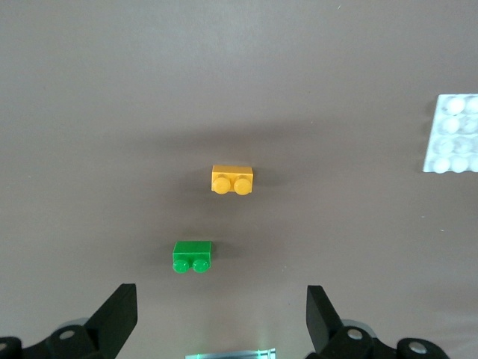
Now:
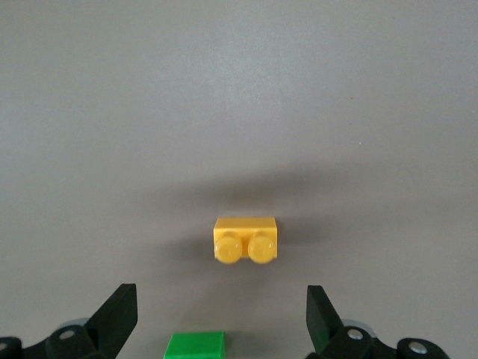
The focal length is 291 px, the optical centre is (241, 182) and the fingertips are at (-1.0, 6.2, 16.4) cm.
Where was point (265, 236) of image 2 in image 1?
[245, 178]
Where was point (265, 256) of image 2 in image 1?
[244, 190]
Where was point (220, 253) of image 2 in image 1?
[216, 188]
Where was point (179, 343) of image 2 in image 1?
[182, 246]
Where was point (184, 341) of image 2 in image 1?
[185, 244]
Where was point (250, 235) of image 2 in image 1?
[235, 177]
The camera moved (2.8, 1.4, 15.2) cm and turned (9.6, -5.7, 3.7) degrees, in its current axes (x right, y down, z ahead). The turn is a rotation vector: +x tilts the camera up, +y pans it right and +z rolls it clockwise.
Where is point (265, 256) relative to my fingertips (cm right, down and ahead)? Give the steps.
Same point in image 1: (244, 190)
Lens distortion: small
Without the rotation = (244, 190) rotated by (-9.6, 5.7, -3.7) degrees = (276, 239)
Parallax in y = 239 − 256 = -17 px
Pixels from centre = 239 − 182 = 57 px
Depth = (focal length × move down − pixels from centre × move ahead) ÷ parallax = (291 × 1.4 − 57 × 15.2) ÷ (-17) = (407.4 − 866.4) ÷ (-17) = -459 ÷ (-17) = 27.0 cm
Right of the camera = (x − centre x) × depth ÷ focal length = (265 − 241) × 27.0 ÷ 291 = 2.2 cm
Down from the camera = (y − centre y) × depth ÷ focal length = (256 − 182) × 27.0 ÷ 291 = 6.9 cm
Offset = (right, down, depth) − fingertips = (2.2, 6.9, 27.0) − (-1.0, 6.2, 16.4) = (3.2, 0.7, 10.6) cm
Between the fingers? no
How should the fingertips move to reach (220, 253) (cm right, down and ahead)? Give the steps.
Same point in image 1: (216, 188)
Lens distortion: small
Without the rotation = (216, 188) rotated by (-9.6, 5.7, -3.7) degrees = (247, 238)
Parallax in x = 247 − 220 = 27 px
Pixels from centre = 247 − 241 = 6 px
Depth = (focal length × move right − pixels from centre × move ahead) ÷ parallax = (291 × 2.8 − 6 × 15.2) ÷ 27 = (814.8 − 91.2) ÷ 27 = 723.6 ÷ 27 = 26.8 cm
Right of the camera = (x − centre x) × depth ÷ focal length = (220 − 241) × 26.8 ÷ 291 = -1.9 cm
Down from the camera = (y − centre y) × depth ÷ focal length = (253 − 182) × 26.8 ÷ 291 = 6.5 cm
Offset = (right, down, depth) − fingertips = (-1.9, 6.5, 26.8) − (-1.0, 6.2, 16.4) = (-0.9, 0.3, 10.4) cm
Between the fingers? no
